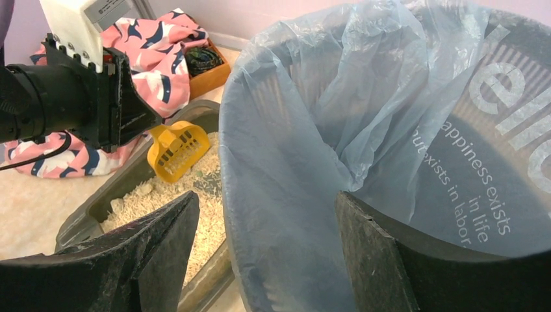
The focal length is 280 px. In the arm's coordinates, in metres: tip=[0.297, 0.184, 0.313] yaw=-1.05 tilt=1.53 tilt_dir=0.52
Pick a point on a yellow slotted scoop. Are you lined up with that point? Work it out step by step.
Yellow slotted scoop: at (180, 145)
Going straight down, the gripper lands at: (273, 217)
Gap right in the picture ≈ -0.159 m
Gap up in the picture ≈ 0.201 m
Picture right, in the arm's axes = (cos(yaw), sin(yaw)) = (cos(-1.05), sin(-1.05)) = (0.498, -0.867)
Picture up, in the arm's axes = (-sin(yaw), cos(yaw)) = (0.867, 0.498)
Move = gap right × picture right + gap up × picture up = -0.159 × (0.498, -0.867) + 0.201 × (0.867, 0.498) = (0.095, 0.238) m
Target = tip + move = (0.297, 0.184) + (0.095, 0.238) = (0.392, 0.422) m
Distance to move = √(0.095² + 0.238²) = 0.256 m
Lined up (within 0.02 m)? 0.256 ≥ 0.02, so no
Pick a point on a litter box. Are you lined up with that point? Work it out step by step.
Litter box: at (81, 227)
Going straight down, the gripper lands at: (273, 217)
Gap right in the picture ≈ -0.308 m
Gap up in the picture ≈ 0.095 m (as if seen from straight overhead; perspective puts the point's pixel below the landing spot)
Picture right, in the arm's axes = (cos(yaw), sin(yaw)) = (cos(-1.05), sin(-1.05)) = (0.498, -0.867)
Picture up, in the arm's axes = (-sin(yaw), cos(yaw)) = (0.867, 0.498)
Move = gap right × picture right + gap up × picture up = -0.308 × (0.498, -0.867) + 0.095 × (0.867, 0.498) = (-0.071, 0.314) m
Target = tip + move = (0.297, 0.184) + (-0.071, 0.314) = (0.226, 0.498) m
Distance to move = √((-0.071)² + 0.314²) = 0.322 m
Lined up (within 0.02 m)? 0.322 ≥ 0.02, so no
